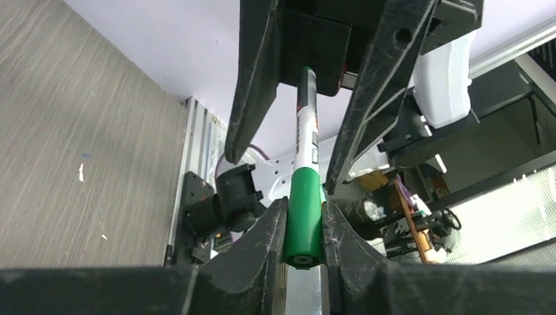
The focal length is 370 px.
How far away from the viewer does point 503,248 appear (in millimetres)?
3819

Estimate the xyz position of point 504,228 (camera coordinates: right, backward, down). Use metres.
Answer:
(2.505, -3.874, 0.781)

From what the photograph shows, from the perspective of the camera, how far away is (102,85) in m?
0.608

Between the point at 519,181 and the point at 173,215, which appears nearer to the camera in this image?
the point at 173,215

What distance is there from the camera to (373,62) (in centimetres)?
16.6

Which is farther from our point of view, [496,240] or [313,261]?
[496,240]

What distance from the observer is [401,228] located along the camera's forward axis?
376.6 centimetres

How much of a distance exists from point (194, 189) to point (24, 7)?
36.2 cm

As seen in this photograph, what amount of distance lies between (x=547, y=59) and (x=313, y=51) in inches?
201.09

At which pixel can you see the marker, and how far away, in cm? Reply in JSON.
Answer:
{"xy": [308, 138], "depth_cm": 15.7}

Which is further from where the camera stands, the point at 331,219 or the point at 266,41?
the point at 266,41

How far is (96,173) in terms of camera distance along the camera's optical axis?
51.9cm

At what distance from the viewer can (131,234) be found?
0.521 metres

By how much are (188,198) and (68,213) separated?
0.698 feet

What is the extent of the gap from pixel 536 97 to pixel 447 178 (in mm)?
1384

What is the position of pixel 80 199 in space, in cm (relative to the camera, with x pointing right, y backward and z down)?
(-24.5, -47.8, 5.2)

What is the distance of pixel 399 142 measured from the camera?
483mm

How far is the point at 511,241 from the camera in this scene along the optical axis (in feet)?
12.474
